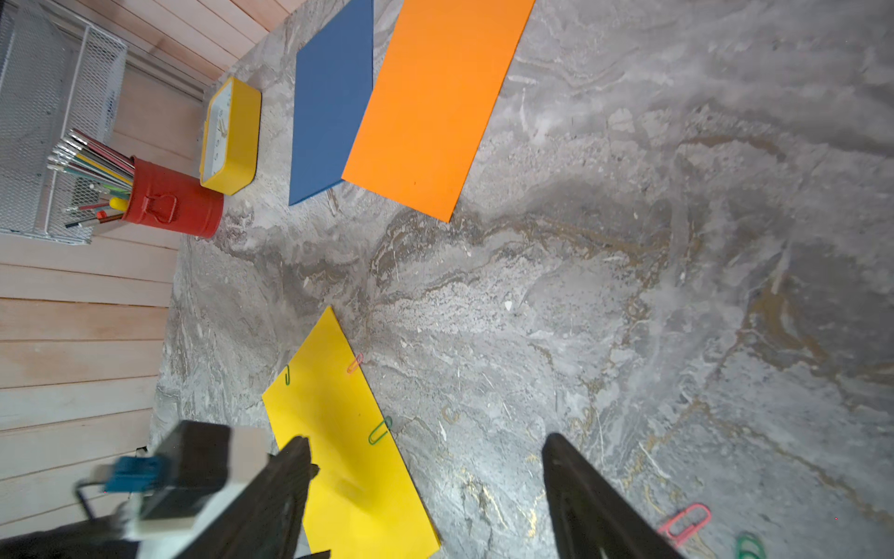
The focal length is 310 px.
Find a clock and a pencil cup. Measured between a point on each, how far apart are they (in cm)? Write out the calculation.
Clock: at (227, 166), depth ≈ 44.7 cm
Pencil cup: at (172, 204), depth ≈ 47.9 cm
Gap in the image plane ≈ 11.5 cm
Depth gap = 47.9 - 44.7 = 3.2 cm
Straight-line distance = √(gap in the image plane² + depth gap²) = √(11.5² + 3.2²) = 11.9 cm
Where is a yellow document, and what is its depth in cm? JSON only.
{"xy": [364, 513], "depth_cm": 26.7}
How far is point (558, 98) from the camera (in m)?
0.210
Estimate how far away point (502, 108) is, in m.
0.235
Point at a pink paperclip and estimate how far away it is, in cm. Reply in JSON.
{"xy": [678, 540], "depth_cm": 14.9}
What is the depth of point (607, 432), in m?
0.171
